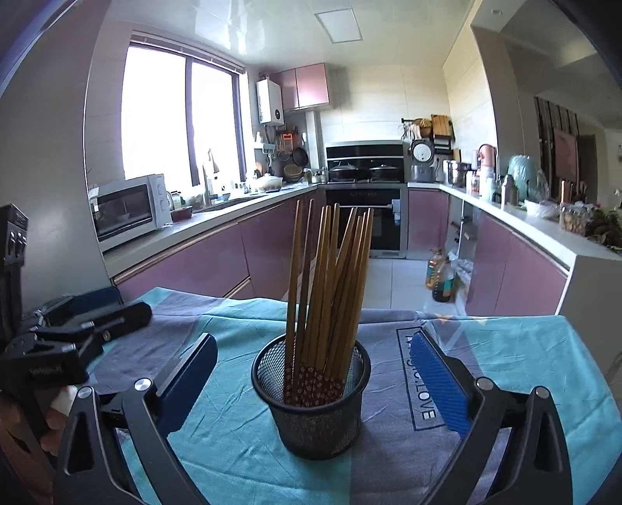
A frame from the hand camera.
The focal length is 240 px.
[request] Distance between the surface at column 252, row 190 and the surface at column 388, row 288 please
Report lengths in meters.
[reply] Around 1.540 meters
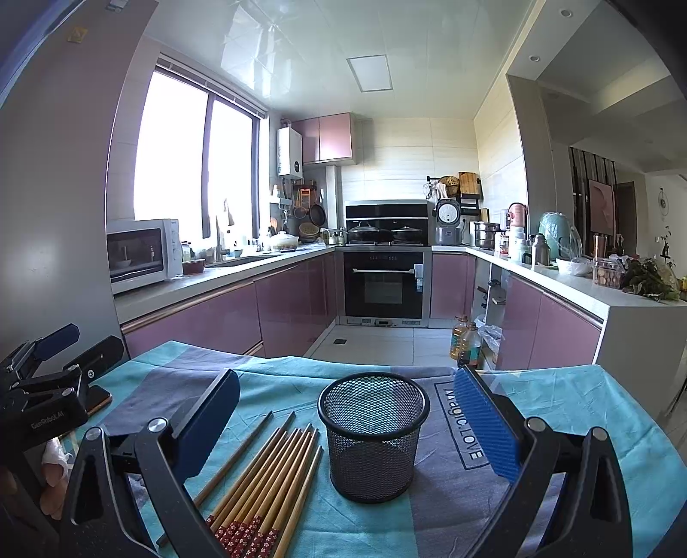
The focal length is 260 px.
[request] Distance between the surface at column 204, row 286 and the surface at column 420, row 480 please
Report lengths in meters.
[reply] Around 0.902 meters
